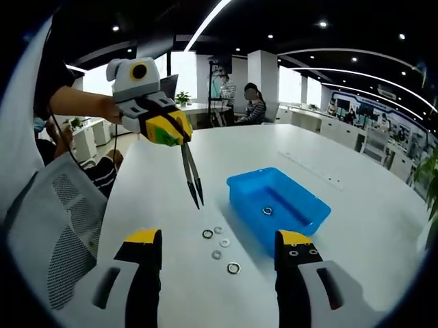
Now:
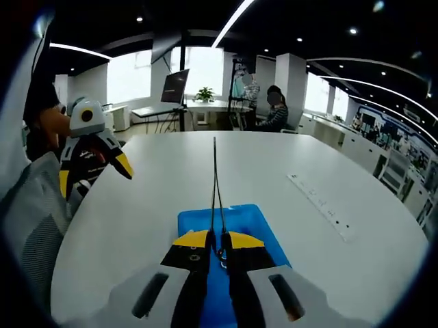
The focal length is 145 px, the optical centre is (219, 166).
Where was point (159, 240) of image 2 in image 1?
[208, 209]
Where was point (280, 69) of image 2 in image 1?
[253, 66]
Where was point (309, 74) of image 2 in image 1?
[281, 67]
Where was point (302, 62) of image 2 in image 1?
[273, 57]
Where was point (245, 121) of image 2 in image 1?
[224, 120]
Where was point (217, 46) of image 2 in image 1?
[190, 49]
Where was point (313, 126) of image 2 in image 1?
[289, 116]
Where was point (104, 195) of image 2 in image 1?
[131, 190]
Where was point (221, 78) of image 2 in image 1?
[195, 81]
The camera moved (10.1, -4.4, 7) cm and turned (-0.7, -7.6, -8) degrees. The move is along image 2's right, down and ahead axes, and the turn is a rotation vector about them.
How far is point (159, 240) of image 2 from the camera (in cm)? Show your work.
Match in image 1: (208, 209)
Lens distortion: too large to triangulate
Depth ≈ 19.8 cm
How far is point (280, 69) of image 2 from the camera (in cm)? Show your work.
Match in image 1: (253, 66)
Lens distortion: too large to triangulate
Depth ≈ 331.3 cm
